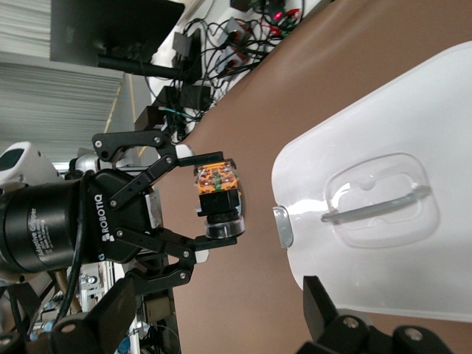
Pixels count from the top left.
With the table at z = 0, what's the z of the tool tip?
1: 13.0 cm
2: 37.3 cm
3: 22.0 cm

2

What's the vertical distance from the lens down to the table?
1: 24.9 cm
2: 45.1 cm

2

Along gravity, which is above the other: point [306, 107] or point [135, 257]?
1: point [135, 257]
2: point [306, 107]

1

